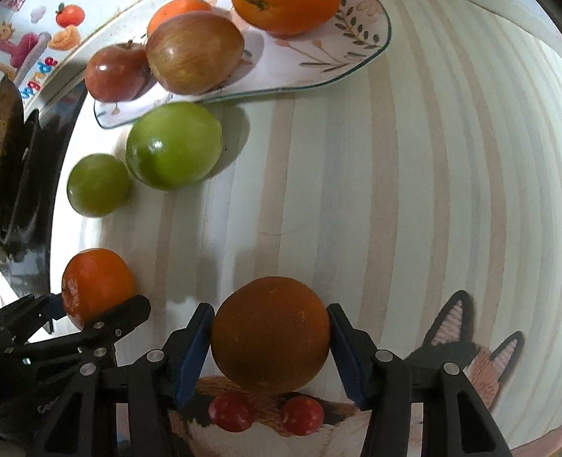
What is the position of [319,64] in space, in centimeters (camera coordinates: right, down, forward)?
(2.7, -11.0, 13.5)

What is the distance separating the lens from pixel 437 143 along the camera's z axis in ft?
0.396

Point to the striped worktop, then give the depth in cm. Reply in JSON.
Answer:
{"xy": [408, 184], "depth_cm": 12.4}

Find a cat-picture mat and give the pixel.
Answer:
(466, 372)

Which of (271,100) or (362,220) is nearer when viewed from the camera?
(362,220)

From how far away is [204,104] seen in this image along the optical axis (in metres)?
0.162

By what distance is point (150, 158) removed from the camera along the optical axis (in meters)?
0.113

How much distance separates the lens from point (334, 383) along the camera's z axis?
12.1cm

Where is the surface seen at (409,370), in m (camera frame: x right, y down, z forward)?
(0.044, 0.046, 0.062)

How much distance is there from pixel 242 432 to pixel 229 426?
34 millimetres

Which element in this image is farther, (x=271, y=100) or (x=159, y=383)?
(x=271, y=100)

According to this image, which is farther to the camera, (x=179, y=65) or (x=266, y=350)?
(x=179, y=65)

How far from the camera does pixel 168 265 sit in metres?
0.156

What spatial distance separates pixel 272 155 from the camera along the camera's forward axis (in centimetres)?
14.5

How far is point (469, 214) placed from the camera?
112 millimetres

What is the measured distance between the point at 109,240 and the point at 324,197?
183 millimetres

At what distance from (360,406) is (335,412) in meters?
0.082

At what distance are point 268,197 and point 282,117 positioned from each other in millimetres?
54

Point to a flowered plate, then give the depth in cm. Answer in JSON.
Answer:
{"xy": [349, 46], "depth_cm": 12.8}

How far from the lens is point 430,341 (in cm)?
11.1
